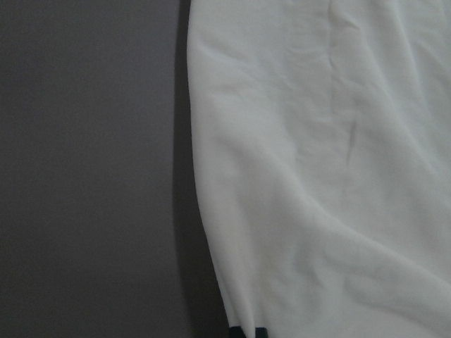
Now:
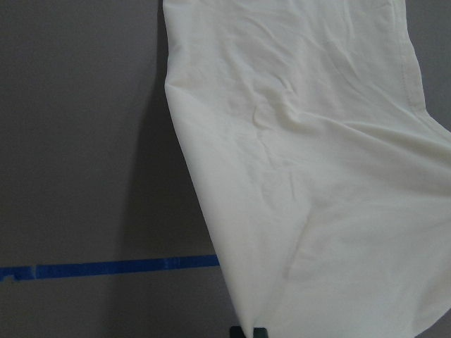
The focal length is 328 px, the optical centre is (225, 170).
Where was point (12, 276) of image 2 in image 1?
out of view
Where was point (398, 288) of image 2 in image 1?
out of view
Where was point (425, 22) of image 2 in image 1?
out of view
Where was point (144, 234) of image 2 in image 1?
out of view
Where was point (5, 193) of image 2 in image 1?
out of view
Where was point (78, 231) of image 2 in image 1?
out of view
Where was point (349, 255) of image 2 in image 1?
out of view
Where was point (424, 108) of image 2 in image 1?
out of view
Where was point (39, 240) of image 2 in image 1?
out of view
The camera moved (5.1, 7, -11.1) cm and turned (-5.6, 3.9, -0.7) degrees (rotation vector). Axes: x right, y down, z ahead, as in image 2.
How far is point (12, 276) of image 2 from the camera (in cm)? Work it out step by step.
Same point in image 1: out of view, so can't triangulate
Depth ≈ 23.5 cm
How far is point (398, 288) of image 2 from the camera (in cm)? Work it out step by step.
Same point in image 1: out of view, so can't triangulate
Depth ≈ 28.4 cm
